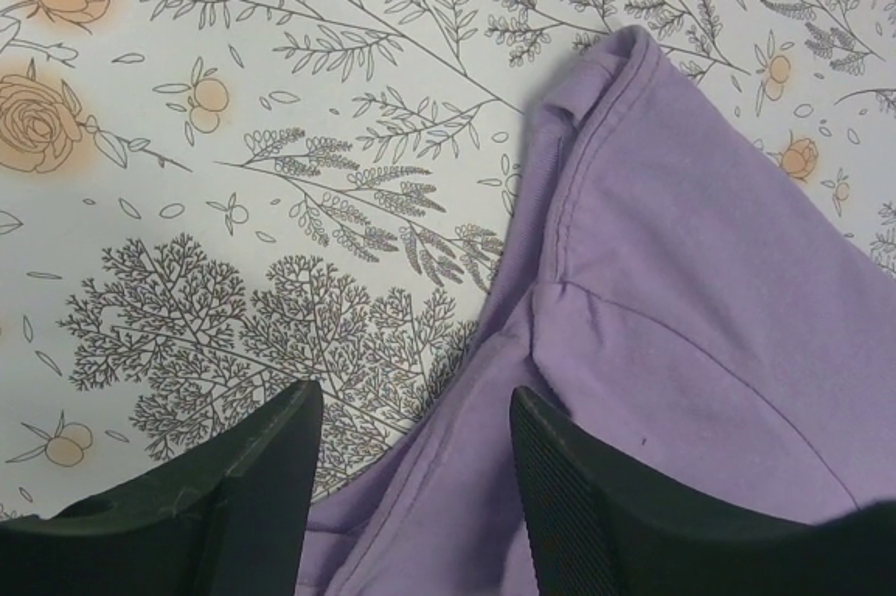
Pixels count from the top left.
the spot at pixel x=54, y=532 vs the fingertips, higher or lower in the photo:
lower
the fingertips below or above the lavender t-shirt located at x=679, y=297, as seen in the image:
below
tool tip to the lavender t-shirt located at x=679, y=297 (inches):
5.9
